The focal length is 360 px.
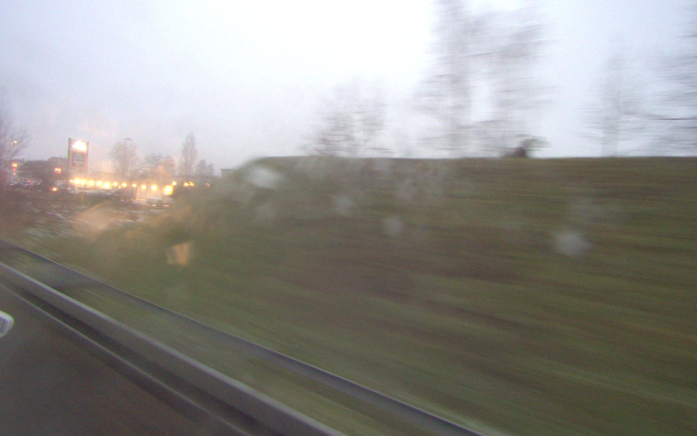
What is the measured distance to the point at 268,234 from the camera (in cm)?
798

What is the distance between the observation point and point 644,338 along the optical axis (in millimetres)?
4047

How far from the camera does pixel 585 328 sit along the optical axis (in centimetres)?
428

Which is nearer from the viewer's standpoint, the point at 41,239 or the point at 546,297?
the point at 546,297

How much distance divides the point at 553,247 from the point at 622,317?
4.59 feet

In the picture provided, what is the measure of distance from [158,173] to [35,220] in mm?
26554

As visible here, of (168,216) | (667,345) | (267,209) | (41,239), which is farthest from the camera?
(41,239)

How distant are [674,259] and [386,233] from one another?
4.20 m

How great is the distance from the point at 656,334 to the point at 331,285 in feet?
14.2

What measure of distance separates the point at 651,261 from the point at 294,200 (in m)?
6.92

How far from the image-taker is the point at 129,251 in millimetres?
9374

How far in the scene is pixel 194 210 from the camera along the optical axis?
1056 centimetres

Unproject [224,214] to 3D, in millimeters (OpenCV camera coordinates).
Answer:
(-3321, -330, 9451)

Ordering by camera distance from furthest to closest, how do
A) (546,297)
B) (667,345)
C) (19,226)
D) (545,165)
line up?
(19,226) > (545,165) > (546,297) > (667,345)

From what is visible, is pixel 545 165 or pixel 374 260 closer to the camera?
pixel 374 260

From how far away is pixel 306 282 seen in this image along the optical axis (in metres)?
6.31

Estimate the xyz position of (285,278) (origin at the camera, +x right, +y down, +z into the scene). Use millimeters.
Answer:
(-1171, 888, 6549)

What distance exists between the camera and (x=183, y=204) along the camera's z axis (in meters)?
12.1

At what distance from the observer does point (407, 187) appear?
7.95 m

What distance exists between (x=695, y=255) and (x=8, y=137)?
26.9 metres

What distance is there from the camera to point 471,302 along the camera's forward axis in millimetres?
5014

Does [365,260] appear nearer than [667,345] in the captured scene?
No

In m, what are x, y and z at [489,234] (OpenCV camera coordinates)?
(2.36, 0.12, 6.06)
